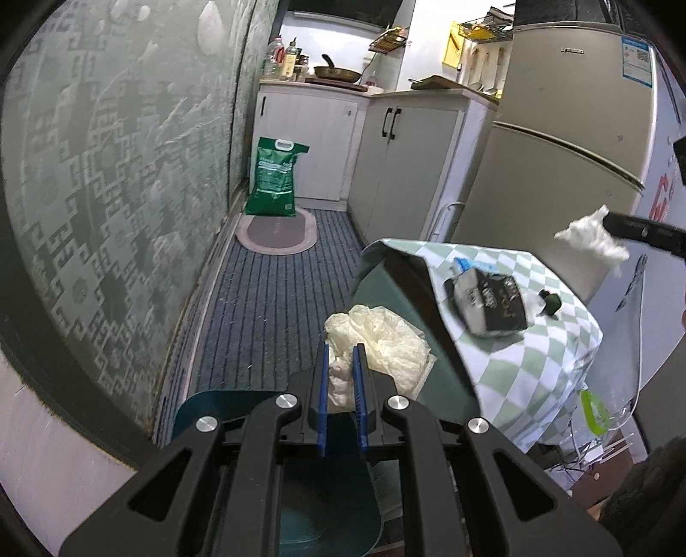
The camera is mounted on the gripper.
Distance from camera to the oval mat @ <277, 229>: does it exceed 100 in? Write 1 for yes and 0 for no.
0

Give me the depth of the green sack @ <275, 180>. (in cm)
125.3 cm

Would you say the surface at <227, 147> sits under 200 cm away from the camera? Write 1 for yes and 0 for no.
1

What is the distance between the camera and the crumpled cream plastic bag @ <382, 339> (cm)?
13.2 cm

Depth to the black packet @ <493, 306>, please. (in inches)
7.1 in

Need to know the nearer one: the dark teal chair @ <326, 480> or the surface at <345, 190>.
The dark teal chair @ <326, 480>

